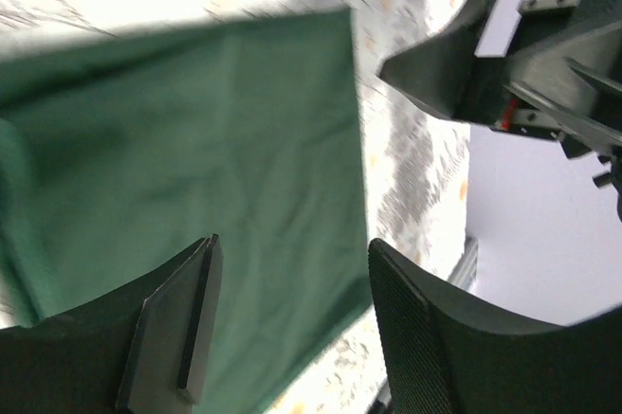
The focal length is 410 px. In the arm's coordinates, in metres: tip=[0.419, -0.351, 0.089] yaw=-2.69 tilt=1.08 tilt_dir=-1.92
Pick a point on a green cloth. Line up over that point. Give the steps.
Green cloth: at (132, 144)
Spot straight below the gripper: (166, 210)
Offset right in the image: about -0.016 m
Offset up in the image: about 0.032 m
Image right, in the arm's axes = (cos(yaw), sin(yaw)) = (cos(-2.69), sin(-2.69)) = (-0.900, -0.436)
Image up, in the arm's axes = (-sin(yaw), cos(yaw)) = (0.436, -0.900)
Move = offset right * image right + offset up * image up = -0.016 * (-0.900, -0.436) + 0.032 * (0.436, -0.900) = (0.028, -0.022) m
Target = tip + move = (0.419, -0.351) + (0.028, -0.022) = (0.447, -0.373) m
Distance to move = sqrt(0.028^2 + (-0.022)^2) = 0.036 m
Already lined up (within 0.02 m)? 0.036 >= 0.02, so no
